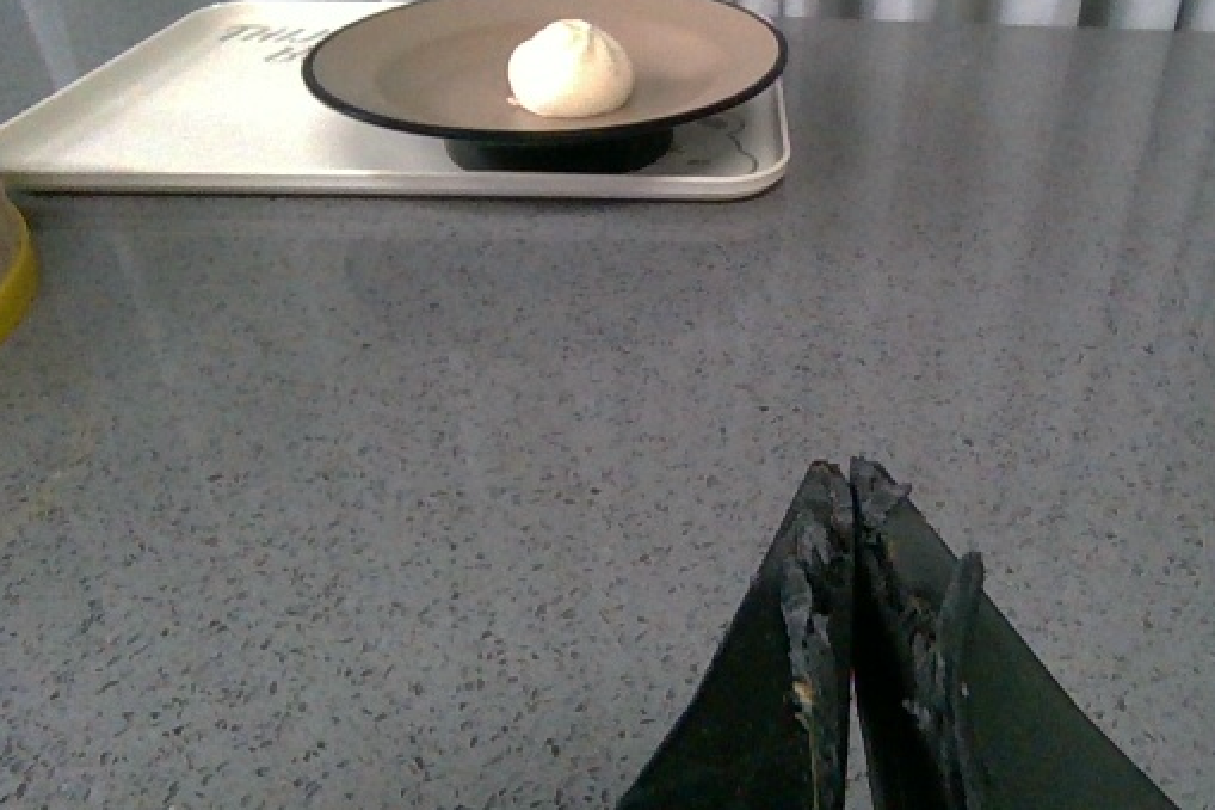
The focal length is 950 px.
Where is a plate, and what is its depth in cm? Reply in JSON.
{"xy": [418, 68], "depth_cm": 48.5}
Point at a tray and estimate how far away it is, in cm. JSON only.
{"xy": [206, 106], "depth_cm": 52.5}
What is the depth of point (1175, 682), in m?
0.222
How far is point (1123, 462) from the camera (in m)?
0.288
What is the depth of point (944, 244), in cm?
40.4
